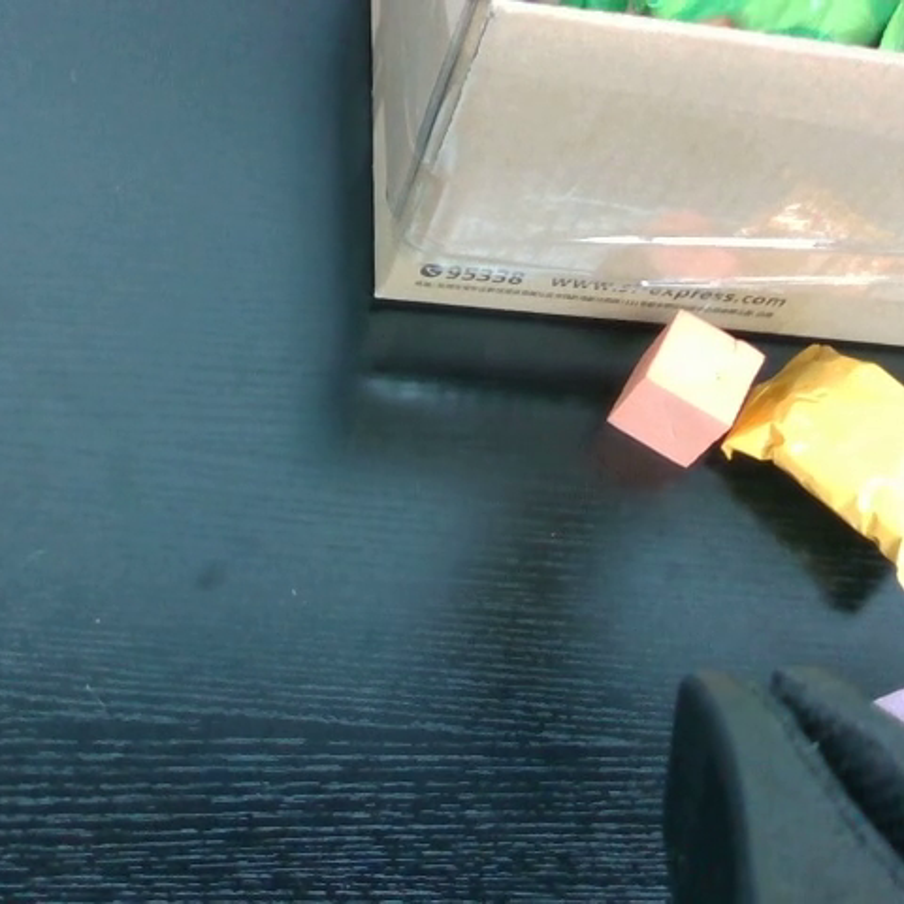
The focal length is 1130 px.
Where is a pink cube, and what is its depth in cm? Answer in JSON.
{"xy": [682, 400], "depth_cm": 42.3}
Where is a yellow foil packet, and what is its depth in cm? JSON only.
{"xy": [833, 419], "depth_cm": 43.8}
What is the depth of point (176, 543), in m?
0.401
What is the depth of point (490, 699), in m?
0.393
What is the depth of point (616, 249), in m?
0.420
